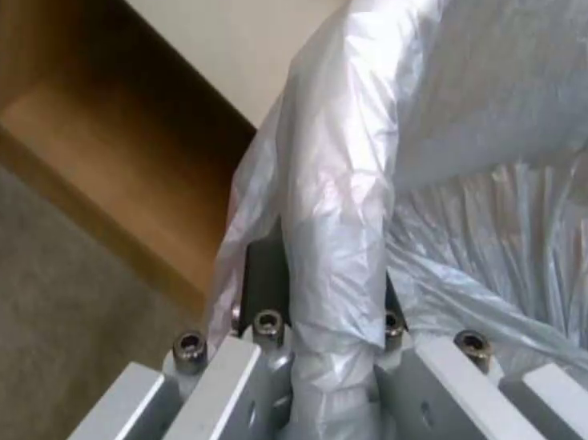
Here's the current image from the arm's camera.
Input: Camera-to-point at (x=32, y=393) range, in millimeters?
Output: 404 mm
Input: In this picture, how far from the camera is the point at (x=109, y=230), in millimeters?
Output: 495 mm
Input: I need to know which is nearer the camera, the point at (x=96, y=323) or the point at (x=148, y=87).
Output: the point at (x=96, y=323)
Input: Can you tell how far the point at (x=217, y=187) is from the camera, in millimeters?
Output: 608 mm
